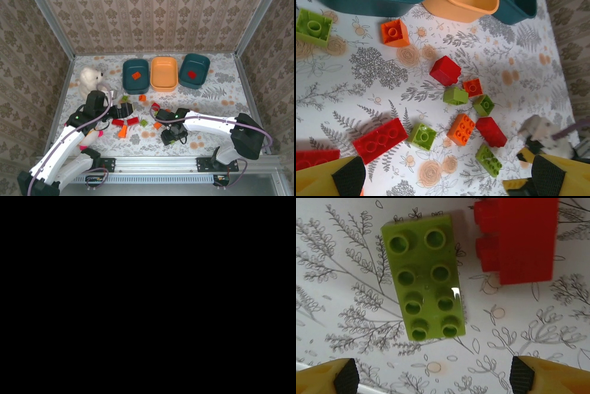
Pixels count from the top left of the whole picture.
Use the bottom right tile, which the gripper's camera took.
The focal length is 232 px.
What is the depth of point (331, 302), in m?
0.13
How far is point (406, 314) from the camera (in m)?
0.12
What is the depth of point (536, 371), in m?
0.07
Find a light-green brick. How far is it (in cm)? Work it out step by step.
Pixel: (425, 279)
Endpoints: (394, 284), (458, 274)
Size in pixels = √((458 − 394)² + (284 − 274)²) = 65 px
Physical size ≈ 3.0 cm
Depth = focal length × physical size / size in pixels = 232 × 3.0 / 65 = 10.7 cm
